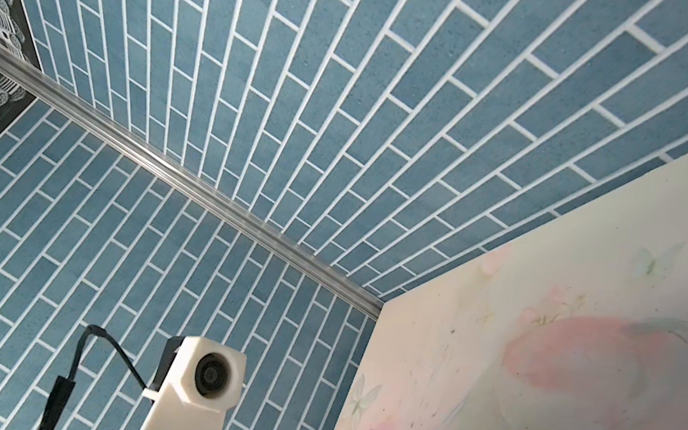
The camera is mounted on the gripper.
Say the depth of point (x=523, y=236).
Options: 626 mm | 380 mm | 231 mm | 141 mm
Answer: 626 mm
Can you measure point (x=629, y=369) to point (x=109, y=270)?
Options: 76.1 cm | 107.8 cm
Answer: 76.1 cm
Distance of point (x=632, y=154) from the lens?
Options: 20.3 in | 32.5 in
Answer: 20.3 in
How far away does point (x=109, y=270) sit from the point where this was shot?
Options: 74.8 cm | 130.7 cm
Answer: 74.8 cm
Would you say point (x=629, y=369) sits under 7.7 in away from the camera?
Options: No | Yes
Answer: No
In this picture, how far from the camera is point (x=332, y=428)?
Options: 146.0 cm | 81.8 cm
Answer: 81.8 cm
